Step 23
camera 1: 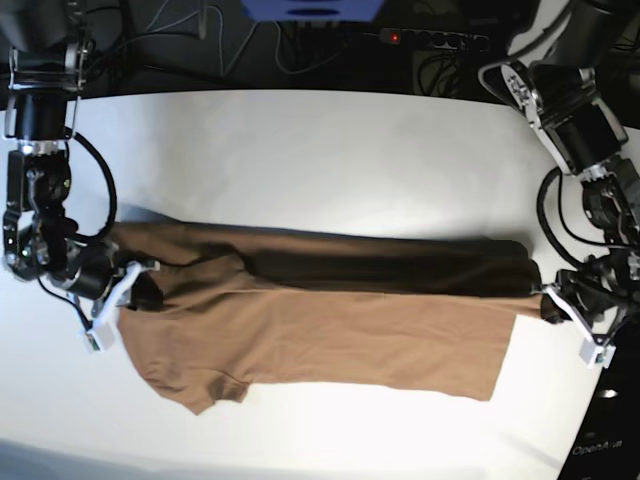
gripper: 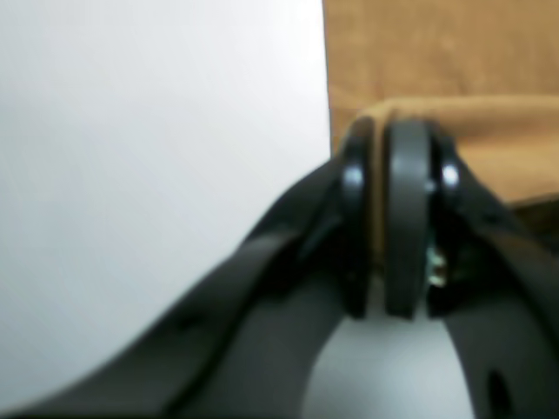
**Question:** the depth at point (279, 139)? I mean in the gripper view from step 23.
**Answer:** Point (279, 139) sits about 24.3 cm away.

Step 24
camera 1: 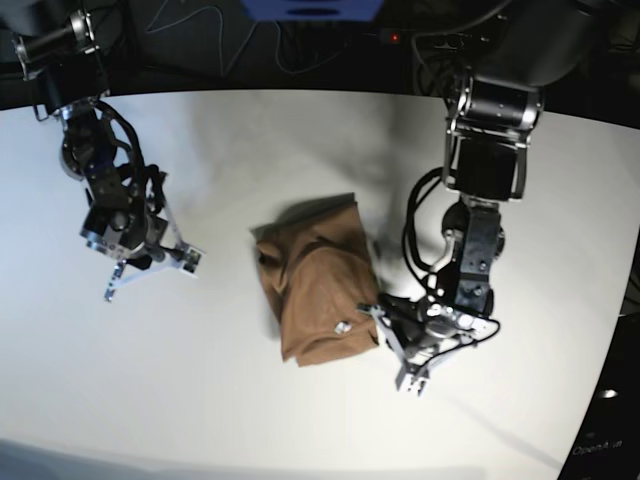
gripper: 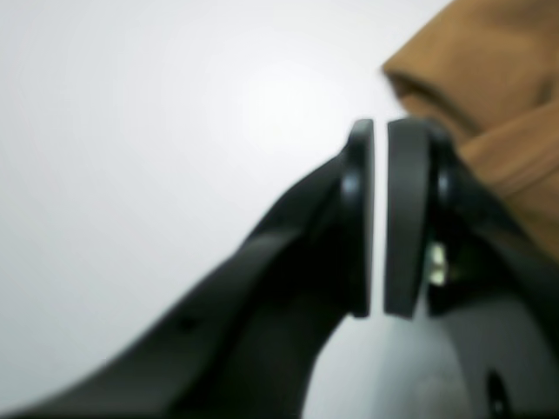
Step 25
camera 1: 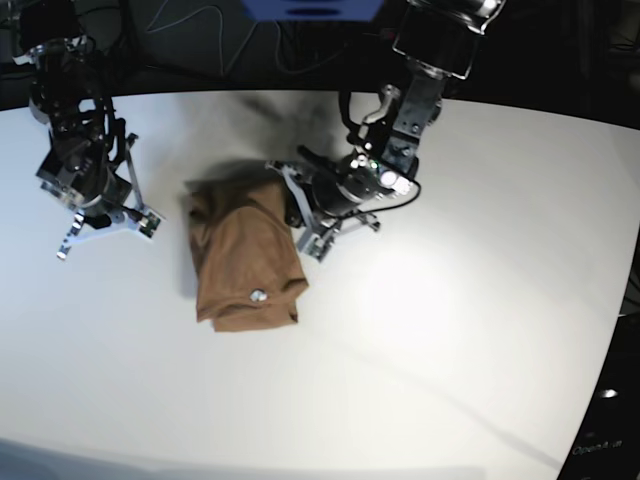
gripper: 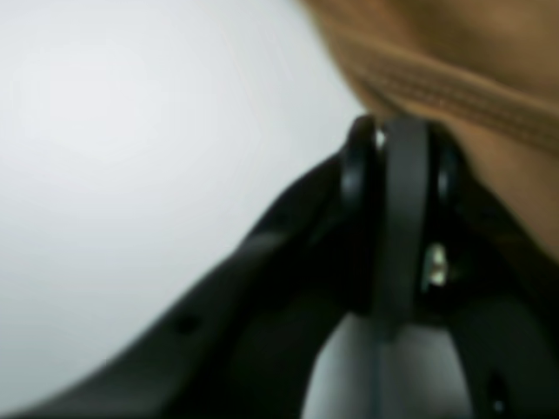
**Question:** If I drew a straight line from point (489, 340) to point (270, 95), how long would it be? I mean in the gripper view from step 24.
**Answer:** approx 13.2 cm

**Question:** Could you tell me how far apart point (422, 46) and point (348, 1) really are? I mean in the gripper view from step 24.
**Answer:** That's roughly 3.5 cm.

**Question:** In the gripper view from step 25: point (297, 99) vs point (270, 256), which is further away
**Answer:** Point (297, 99), I'd say.

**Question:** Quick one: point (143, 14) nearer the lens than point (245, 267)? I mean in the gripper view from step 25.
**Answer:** no

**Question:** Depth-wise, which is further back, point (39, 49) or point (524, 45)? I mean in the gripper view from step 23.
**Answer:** I think point (39, 49).

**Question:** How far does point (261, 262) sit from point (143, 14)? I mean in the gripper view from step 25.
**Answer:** approx 8.8 cm

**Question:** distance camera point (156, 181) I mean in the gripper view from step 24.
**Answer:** Approximately 19.7 cm.

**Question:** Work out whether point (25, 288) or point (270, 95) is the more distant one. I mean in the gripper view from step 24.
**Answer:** Point (25, 288) is the more distant one.

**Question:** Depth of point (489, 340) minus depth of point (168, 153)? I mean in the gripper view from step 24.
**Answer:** -12.0 cm, approximately.

